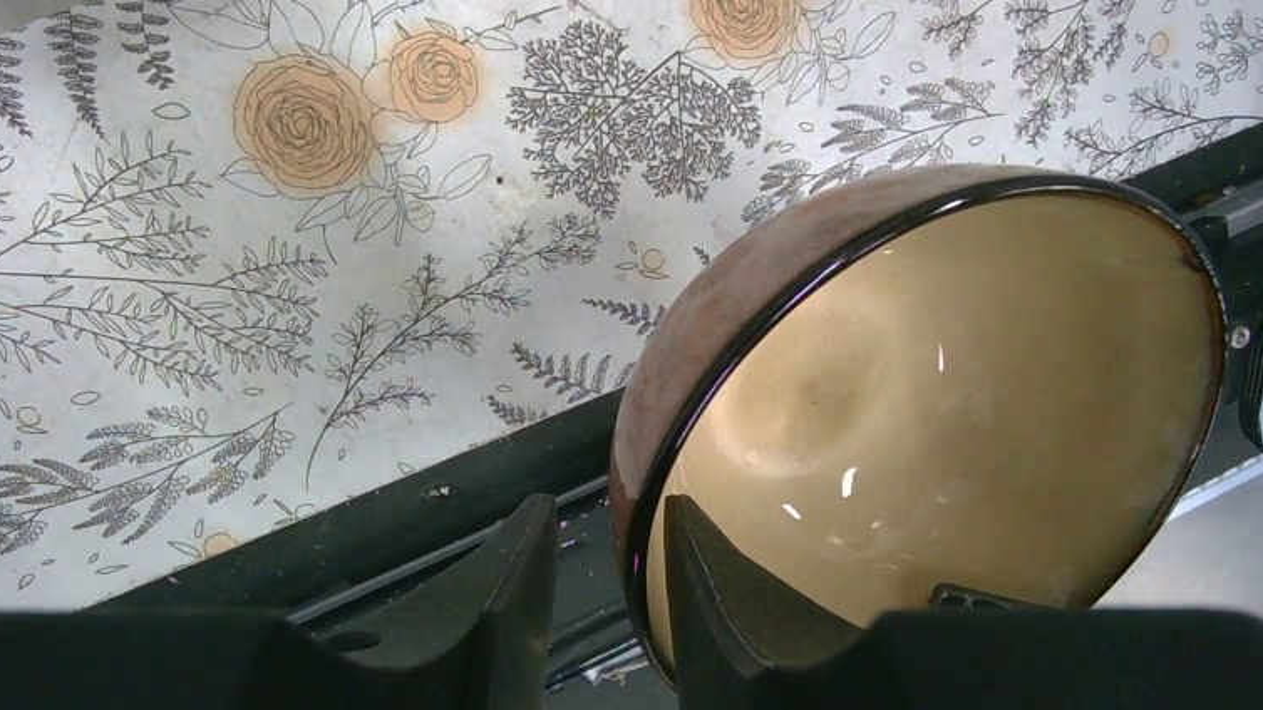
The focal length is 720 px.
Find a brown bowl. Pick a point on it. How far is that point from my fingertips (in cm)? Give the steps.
Where the fingertips would meet: pixel (612, 500), depth ≈ 14.9 cm
Brown bowl: pixel (923, 392), depth ≈ 18.1 cm
Ahead = object depth - fingertip depth = 18.1 - 14.9 = 3.2 cm
Right of the fingertips ≈ 7.8 cm
Down from the fingertips ≈ -2.3 cm
Total distance = √(ahead² + right² + down²) = √(3.2² + 7.8² + (-2.3)²) = 8.7 cm
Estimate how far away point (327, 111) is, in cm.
21.5
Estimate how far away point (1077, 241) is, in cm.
13.7
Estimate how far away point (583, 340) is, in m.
0.250
